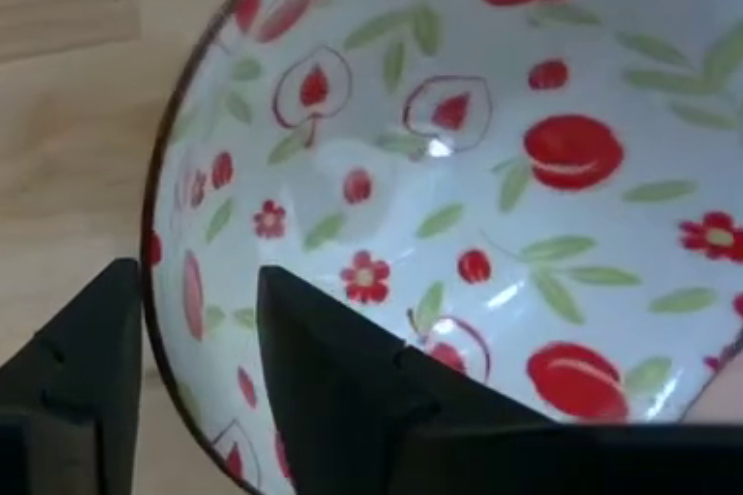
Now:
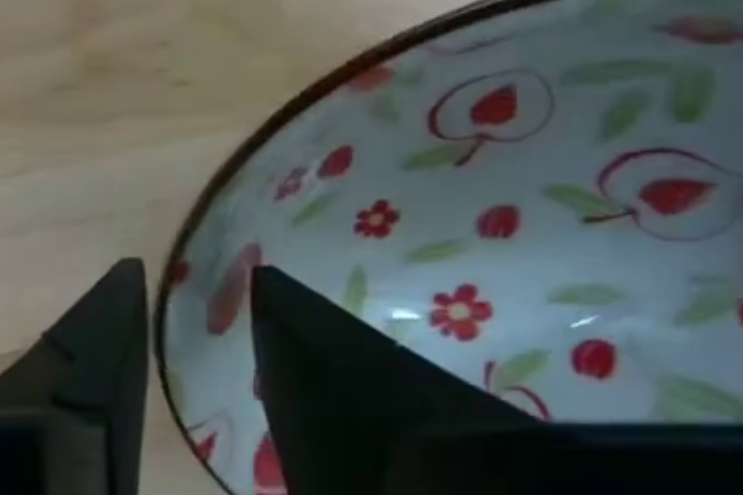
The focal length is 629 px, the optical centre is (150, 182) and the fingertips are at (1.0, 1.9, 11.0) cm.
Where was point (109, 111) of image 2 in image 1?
[57, 207]
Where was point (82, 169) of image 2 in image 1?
[37, 255]
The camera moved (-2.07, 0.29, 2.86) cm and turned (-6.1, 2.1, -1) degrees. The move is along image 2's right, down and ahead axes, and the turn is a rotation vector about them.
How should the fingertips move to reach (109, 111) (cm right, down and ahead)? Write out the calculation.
Match in image 1: (57, 207)
Lens distortion: small
Without the rotation = (57, 207) rotated by (6.1, -2.1, 1) degrees = (33, 138)
Disparity in x = 33 − 109 = -76 px
Pixels from centre = 33 − 150 = -117 px
Depth = (focal length × move right − pixels from centre × move ahead) ÷ disparity = (629 × (-2.07) − (-117) × 2.86) ÷ (-76) = (-1302.03 − (-334.62)) ÷ (-76) = -967.41 ÷ (-76) = 12.7 cm
Right of the camera = (x − centre x) × depth ÷ focal length = (109 − 150) × 12.7 ÷ 629 = -0.8 cm
Down from the camera = (y − centre y) × depth ÷ focal length = (111 − 182) × 12.7 ÷ 629 = -1.4 cm
Offset = (right, down, depth) − fingertips = (-0.8, -1.4, 12.7) − (1.0, 1.9, 11.0) = (-1.8, -3.3, 1.7) cm
Between the fingers? no
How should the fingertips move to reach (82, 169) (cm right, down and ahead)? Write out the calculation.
Match in image 1: (37, 255)
Lens distortion: small
Without the rotation = (37, 255) rotated by (6.1, -2.1, 1) degrees = (13, 186)
Disparity in x = 13 − 82 = -69 px
Pixels from centre = 13 − 150 = -137 px
Depth = (focal length × move right − pixels from centre × move ahead) ÷ disparity = (629 × (-2.07) − (-137) × 2.86) ÷ (-69) = (-1302.03 − (-391.82)) ÷ (-69) = -910.21 ÷ (-69) = 13.2 cm
Right of the camera = (x − centre x) × depth ÷ focal length = (82 − 150) × 13.2 ÷ 629 = -1.4 cm
Down from the camera = (y − centre y) × depth ÷ focal length = (169 − 182) × 13.2 ÷ 629 = -0.3 cm
Offset = (right, down, depth) − fingertips = (-1.4, -0.3, 13.2) − (1.0, 1.9, 11.0) = (-2.4, -2.2, 2.2) cm
Between the fingers? no
